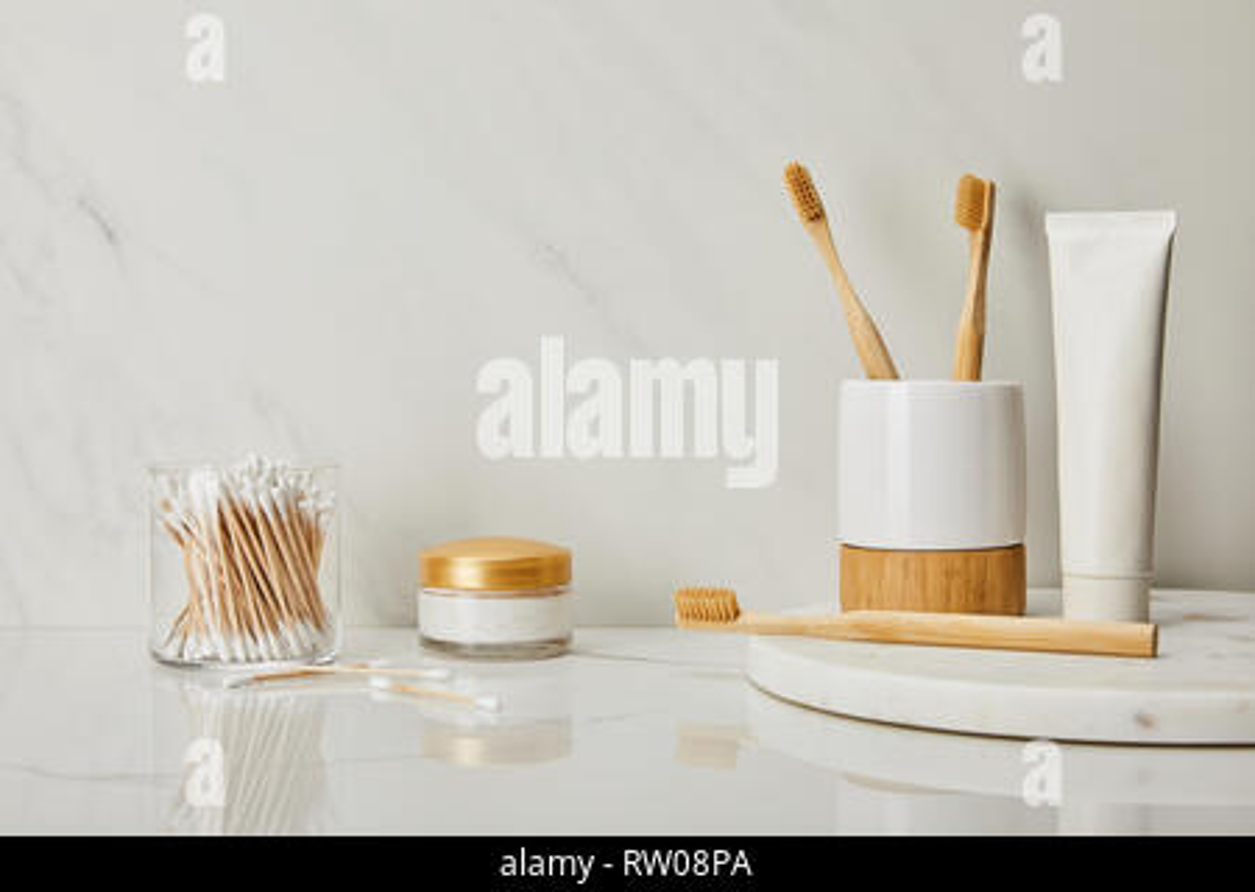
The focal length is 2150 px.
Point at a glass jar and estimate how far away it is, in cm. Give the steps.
Pixel: (244, 564)
Edges: (235, 464), (252, 667)
Apparent size = √((252 - 235)² + (667 - 464)²) = 204 px
Actual size ≈ 8.7 cm
Distance = focal length × actual size / apparent size = 2150 × 8.7 / 204 = 91.7 cm
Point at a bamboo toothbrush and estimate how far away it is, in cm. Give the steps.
Pixel: (921, 628)
Edges: (676, 611), (1155, 645)
Apparent size = √((1155 - 676)² + (645 - 611)²) = 480 px
Actual size ≈ 18.9 cm
Distance = focal length × actual size / apparent size = 2150 × 18.9 / 480 = 84.7 cm
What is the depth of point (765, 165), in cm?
100.6
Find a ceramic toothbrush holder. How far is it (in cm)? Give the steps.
Pixel: (932, 497)
Edges: (927, 383), (938, 611)
Apparent size = √((938 - 927)² + (611 - 383)²) = 228 px
Actual size ≈ 9.4 cm
Distance = focal length × actual size / apparent size = 2150 × 9.4 / 228 = 88.6 cm
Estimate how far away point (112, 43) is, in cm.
100.9
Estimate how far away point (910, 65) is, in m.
1.00
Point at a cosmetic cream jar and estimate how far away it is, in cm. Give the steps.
Pixel: (495, 597)
Edges: (419, 595), (570, 600)
Apparent size = √((570 - 419)² + (600 - 595)²) = 151 px
Actual size ≈ 6.5 cm
Distance = focal length × actual size / apparent size = 2150 × 6.5 / 151 = 92.5 cm
